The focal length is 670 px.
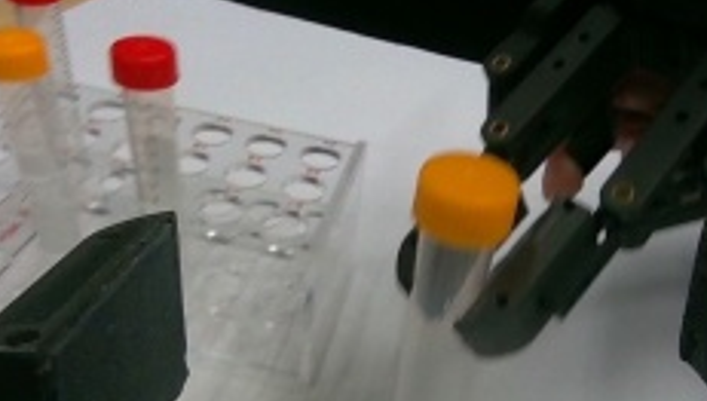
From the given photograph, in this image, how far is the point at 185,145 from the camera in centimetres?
28.0

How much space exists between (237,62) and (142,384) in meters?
0.436

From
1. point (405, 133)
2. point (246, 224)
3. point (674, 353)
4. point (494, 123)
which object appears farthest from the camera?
point (405, 133)

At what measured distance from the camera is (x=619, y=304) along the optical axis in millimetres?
329

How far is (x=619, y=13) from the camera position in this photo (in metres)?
0.179

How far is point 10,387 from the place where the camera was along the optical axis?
67mm

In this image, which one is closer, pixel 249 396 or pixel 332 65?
pixel 249 396

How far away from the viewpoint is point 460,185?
132 millimetres

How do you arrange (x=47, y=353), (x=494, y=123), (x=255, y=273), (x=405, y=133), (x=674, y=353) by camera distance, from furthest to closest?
(x=405, y=133) → (x=674, y=353) → (x=255, y=273) → (x=494, y=123) → (x=47, y=353)

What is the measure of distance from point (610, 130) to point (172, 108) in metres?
0.144

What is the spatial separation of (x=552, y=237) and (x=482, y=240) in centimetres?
2.3

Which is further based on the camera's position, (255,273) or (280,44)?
(280,44)

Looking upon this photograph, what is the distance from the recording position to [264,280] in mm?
270

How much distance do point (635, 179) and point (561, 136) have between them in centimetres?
3.7

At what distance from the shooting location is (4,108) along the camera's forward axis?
23.6cm

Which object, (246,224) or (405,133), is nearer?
(246,224)

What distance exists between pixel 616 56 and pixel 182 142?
175 millimetres

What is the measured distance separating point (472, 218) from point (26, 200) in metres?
0.193

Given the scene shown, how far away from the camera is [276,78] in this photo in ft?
1.597

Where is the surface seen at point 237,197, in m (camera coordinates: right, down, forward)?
(-0.044, -0.001, 0.256)

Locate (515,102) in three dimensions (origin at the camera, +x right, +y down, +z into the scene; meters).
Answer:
(0.043, -0.026, 0.175)

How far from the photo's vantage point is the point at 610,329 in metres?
0.314

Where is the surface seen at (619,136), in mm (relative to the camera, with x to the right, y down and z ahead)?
(87, -21, 214)
